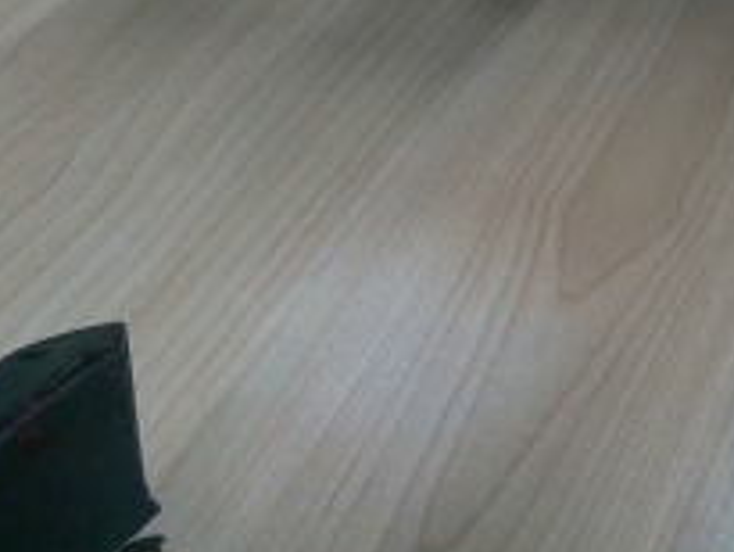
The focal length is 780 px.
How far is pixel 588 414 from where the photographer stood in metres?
0.14

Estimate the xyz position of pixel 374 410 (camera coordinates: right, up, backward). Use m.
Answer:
(0.002, -0.025, -0.144)

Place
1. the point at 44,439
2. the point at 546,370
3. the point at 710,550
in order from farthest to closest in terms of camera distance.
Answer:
1. the point at 546,370
2. the point at 710,550
3. the point at 44,439

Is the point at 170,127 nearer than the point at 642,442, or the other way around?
the point at 642,442

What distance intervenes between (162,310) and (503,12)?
0.12 meters

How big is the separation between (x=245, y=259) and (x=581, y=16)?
0.12 m

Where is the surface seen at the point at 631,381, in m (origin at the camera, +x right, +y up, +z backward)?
(0.049, -0.020, -0.139)

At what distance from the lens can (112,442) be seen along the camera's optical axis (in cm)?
8.2

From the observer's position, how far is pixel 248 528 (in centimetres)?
13.3

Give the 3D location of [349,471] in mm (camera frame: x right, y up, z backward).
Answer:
(-3, -35, -137)

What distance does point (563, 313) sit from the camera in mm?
152

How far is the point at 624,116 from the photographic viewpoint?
0.19 meters

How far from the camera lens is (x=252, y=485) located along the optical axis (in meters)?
0.14

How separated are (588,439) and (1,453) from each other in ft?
0.32

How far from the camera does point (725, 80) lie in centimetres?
18.9

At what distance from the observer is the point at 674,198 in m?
0.17

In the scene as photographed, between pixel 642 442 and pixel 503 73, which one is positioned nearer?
pixel 642 442

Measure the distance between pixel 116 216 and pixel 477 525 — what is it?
0.11 m

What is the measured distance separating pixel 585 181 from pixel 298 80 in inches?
3.27

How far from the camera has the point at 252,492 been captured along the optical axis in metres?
0.14

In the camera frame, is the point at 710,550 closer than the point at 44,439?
No

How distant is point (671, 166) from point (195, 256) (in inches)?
4.27

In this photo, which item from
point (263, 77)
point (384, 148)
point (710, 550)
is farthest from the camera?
point (263, 77)
